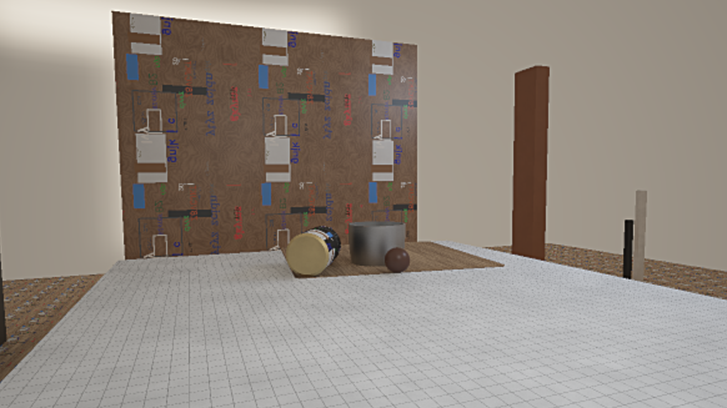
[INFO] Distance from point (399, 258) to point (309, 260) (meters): 0.134
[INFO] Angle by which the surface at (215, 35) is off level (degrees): 90
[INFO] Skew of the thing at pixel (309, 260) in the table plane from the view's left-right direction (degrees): 84
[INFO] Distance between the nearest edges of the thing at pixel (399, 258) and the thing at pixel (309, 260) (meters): 0.080
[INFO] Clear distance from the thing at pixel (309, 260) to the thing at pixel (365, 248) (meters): 0.015
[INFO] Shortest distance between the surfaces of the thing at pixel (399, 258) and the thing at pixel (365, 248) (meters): 0.036
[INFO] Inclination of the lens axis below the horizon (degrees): 3
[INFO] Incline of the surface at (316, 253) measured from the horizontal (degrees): 90
